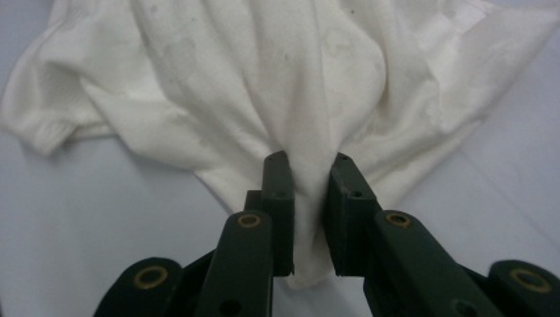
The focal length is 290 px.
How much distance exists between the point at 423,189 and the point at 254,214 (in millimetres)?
64

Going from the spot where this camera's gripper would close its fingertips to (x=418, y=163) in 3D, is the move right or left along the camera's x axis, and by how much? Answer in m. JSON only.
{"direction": "right", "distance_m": 0.040}

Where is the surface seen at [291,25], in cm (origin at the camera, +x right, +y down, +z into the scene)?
(0.4, -4.3, 9.3)

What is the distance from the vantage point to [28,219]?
13.2 cm

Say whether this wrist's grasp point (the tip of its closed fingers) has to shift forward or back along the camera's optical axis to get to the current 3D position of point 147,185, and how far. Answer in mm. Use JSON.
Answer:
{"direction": "forward", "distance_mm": 21}

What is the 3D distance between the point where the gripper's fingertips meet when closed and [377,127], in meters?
0.036

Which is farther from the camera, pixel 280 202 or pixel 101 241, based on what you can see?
pixel 101 241

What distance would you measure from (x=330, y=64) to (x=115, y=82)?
9.5cm

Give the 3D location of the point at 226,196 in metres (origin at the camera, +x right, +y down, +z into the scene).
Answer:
(-0.018, 0.013, 0.099)

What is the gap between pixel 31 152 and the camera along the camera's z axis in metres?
0.145

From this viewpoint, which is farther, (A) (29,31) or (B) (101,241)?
(A) (29,31)

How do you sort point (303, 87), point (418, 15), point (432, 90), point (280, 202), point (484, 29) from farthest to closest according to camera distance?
point (418, 15) > point (484, 29) > point (432, 90) > point (303, 87) > point (280, 202)

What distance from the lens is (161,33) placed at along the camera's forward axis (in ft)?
0.371

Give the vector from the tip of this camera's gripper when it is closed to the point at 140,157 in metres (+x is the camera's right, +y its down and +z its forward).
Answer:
(-0.064, -0.007, 0.002)

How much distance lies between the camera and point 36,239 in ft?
0.419

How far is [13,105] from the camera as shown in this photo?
117 mm

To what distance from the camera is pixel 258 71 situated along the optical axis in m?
0.100

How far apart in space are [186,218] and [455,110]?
0.118 m

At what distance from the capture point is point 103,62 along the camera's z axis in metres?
0.125

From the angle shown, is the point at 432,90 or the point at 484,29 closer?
the point at 432,90

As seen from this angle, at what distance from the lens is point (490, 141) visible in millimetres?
120

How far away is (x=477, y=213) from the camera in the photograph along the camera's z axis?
0.391ft

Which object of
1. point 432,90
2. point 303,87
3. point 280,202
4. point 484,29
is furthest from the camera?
point 484,29

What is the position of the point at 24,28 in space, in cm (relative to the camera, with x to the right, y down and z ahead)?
(-16.2, -8.2, 18.2)

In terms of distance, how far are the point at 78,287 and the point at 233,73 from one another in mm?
109

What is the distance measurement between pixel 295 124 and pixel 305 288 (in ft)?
0.171
